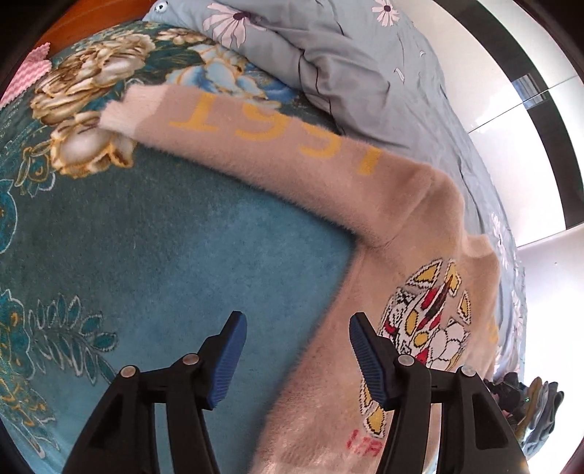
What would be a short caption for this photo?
Fuzzy sweater laid out on a bed
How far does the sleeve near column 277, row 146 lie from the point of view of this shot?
199 mm
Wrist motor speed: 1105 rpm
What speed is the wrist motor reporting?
The wrist motor is reporting 1105 rpm.
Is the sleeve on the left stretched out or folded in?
Stretched out
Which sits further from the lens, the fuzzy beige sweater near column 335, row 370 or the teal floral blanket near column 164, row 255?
The fuzzy beige sweater
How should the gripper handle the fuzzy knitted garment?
Pinch the fabric gently and lift it slowly so the knit doesn't snag or stretch.
